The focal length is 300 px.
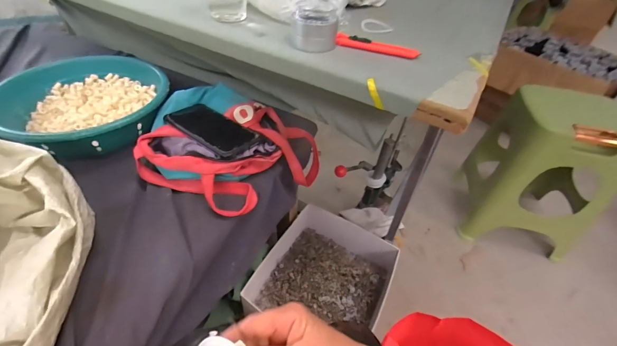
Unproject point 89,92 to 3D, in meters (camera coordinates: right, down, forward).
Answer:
(-0.420, -0.155, 0.572)

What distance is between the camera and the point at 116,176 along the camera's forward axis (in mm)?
503

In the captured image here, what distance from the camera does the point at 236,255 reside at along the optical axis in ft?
1.578

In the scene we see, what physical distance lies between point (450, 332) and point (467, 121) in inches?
18.12

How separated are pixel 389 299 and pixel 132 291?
723 mm

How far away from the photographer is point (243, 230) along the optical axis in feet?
1.528

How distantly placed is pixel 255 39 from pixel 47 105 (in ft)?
1.343

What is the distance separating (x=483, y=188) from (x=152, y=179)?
1.036 metres

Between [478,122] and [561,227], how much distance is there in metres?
0.700

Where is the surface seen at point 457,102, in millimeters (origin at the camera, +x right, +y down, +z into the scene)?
(175, -84, 353)

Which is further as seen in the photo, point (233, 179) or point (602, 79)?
point (602, 79)

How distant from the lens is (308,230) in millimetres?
881

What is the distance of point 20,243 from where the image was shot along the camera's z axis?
0.326 metres

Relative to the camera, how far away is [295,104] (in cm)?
65.2

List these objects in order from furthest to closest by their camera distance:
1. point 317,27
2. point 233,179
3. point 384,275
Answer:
point 384,275 > point 233,179 > point 317,27

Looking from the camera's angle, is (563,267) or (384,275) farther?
(563,267)

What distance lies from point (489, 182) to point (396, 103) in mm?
839

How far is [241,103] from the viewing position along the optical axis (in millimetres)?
539

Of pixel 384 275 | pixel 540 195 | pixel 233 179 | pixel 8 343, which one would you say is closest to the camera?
pixel 8 343

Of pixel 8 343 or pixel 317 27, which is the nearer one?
pixel 8 343

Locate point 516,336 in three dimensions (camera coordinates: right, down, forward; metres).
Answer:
(0.611, 0.479, 0.878)

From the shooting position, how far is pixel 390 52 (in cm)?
44.6

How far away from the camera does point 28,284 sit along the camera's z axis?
0.273 m
